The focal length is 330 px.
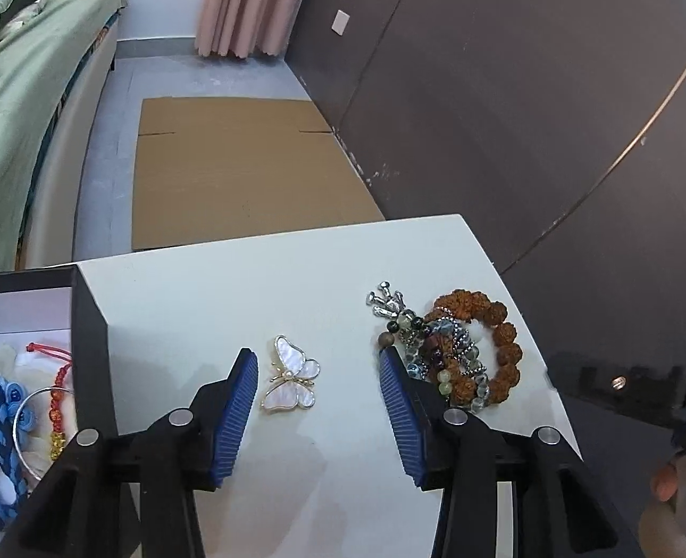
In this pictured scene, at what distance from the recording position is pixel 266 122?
1052mm

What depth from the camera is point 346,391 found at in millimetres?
183

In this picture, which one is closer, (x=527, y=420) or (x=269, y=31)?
(x=527, y=420)

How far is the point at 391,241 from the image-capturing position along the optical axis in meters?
0.259

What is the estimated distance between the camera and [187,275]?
7.14 inches

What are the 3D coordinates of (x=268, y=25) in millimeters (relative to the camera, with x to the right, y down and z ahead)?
(-319, -1168, 1149)

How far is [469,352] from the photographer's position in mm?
205

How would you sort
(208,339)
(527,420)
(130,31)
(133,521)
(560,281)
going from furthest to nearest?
1. (130,31)
2. (560,281)
3. (527,420)
4. (208,339)
5. (133,521)

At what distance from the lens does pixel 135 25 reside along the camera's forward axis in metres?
0.911

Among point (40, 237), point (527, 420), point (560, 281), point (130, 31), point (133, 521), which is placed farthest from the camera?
point (130, 31)

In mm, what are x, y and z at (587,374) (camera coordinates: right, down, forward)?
(121, 47, 122)

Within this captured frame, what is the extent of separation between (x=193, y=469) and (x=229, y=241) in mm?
164

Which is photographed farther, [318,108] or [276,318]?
[318,108]

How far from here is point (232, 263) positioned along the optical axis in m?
0.197

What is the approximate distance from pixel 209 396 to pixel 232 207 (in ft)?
2.561

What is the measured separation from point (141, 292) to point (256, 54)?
66.66 inches

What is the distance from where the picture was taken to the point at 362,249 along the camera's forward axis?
9.58 inches

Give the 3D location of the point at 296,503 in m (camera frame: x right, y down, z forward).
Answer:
(-0.021, 0.116, 0.138)

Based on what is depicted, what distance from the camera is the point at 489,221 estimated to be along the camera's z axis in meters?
0.675

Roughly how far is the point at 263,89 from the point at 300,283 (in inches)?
51.12

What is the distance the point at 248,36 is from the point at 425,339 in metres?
1.516

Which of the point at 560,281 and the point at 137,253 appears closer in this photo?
the point at 137,253

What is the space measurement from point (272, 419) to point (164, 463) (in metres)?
0.103
